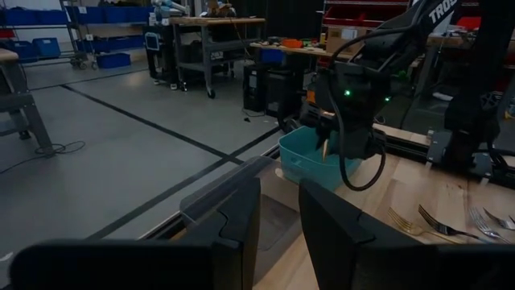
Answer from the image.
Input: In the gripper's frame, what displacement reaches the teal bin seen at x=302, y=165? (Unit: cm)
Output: Right by 7.2 cm, then down by 14.6 cm, then forward by 35.9 cm
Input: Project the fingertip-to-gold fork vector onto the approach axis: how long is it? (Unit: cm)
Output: 27.9 cm
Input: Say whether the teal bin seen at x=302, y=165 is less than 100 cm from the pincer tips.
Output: Yes
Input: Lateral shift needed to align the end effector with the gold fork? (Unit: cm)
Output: Right by 25.2 cm
